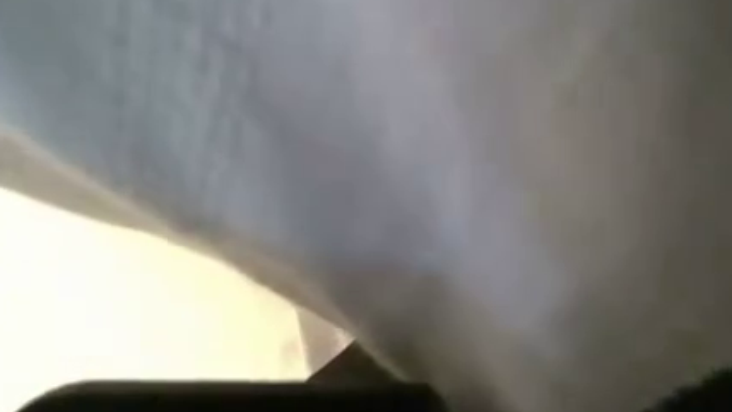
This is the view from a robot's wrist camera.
Please report the distance between the lens and point <418, 88>. A rough figure will do. Say it as you would aloud.
Seven centimetres
3 centimetres — is point <556, 108> closer than that to the camera? (Y/N)
N
distance camera point <638, 171>
A rough figure will do. Say it as you would aloud.
Seven centimetres
From where this photo was taken, how far away is point <519, 200>? A rough figure will do. Say it as you would aloud.
Seven centimetres
Find the depth of point <361, 47>. A rough figure will do. Say it as you would aloud.
Seven centimetres
Let me know the depth of point <171, 86>. A rough figure will do. Say it as you would aloud.
Eight centimetres
